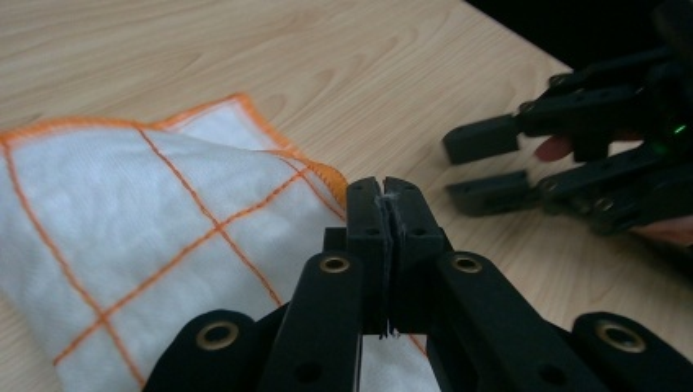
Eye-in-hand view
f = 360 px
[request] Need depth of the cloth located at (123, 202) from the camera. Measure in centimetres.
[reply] 16.5 cm
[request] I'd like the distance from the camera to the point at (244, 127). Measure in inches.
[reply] 8.4 in
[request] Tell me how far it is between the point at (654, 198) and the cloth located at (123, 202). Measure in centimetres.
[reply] 22.8 cm
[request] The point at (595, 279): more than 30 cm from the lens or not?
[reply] no
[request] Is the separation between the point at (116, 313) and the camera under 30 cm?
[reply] yes
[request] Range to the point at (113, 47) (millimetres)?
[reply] 226 mm
